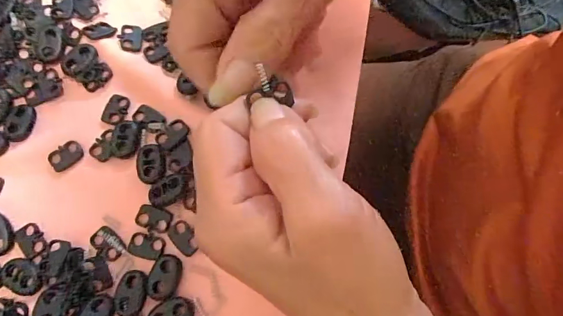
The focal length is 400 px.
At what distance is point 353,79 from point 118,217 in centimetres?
14.8

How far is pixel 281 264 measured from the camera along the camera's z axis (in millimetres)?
133

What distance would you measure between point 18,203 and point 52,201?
0.69 inches

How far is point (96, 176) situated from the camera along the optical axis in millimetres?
217

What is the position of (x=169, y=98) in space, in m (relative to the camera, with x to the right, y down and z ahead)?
(-0.063, -0.034, 0.229)

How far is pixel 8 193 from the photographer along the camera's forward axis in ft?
0.710

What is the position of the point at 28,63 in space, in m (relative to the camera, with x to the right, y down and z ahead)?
(-0.145, -0.055, 0.232)

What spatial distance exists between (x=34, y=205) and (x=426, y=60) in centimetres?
52.5

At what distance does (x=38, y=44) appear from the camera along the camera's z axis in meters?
0.234

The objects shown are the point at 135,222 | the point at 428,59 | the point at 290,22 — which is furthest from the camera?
the point at 428,59

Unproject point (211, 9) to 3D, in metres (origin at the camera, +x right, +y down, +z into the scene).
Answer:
(-0.027, -0.057, 0.156)

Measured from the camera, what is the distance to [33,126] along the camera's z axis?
22.6cm

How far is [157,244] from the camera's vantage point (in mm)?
205

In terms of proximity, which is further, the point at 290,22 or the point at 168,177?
the point at 168,177

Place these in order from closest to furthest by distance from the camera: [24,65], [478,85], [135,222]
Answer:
[135,222] < [24,65] < [478,85]

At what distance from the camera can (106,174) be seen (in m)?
0.217

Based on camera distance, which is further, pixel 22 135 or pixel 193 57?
pixel 22 135

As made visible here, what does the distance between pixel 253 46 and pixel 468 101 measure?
10.12 inches

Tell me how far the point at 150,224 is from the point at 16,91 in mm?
112

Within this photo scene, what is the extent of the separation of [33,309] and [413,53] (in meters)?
0.545

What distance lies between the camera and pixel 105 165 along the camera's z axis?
8.62 inches

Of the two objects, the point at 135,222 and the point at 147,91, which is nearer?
the point at 135,222

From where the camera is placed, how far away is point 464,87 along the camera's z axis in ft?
1.178
